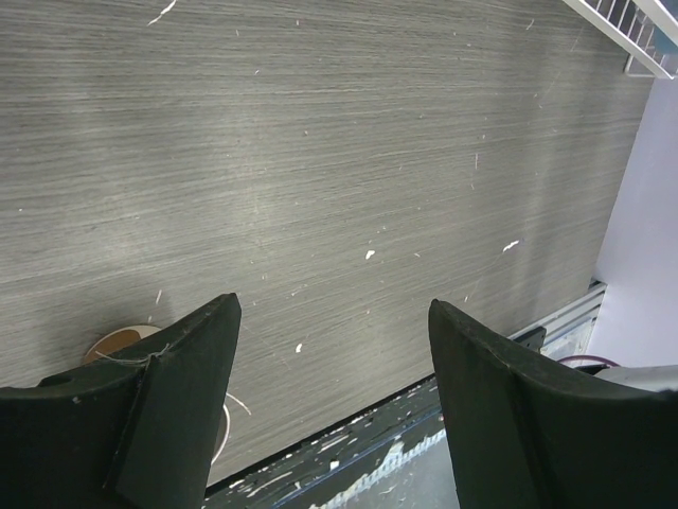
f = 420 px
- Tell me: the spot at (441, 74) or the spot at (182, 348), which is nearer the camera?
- the spot at (182, 348)
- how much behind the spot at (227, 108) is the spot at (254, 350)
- roughly 8.1 cm
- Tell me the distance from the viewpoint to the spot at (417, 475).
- roughly 59.7 cm
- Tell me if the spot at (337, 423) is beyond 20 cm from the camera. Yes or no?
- yes
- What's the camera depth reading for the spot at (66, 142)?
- roughly 22.0 cm
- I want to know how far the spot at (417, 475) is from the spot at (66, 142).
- roughly 59.5 cm
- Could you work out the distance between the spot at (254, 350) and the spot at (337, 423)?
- roughly 16.0 cm
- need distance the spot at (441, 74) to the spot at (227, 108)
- roughly 19.5 cm
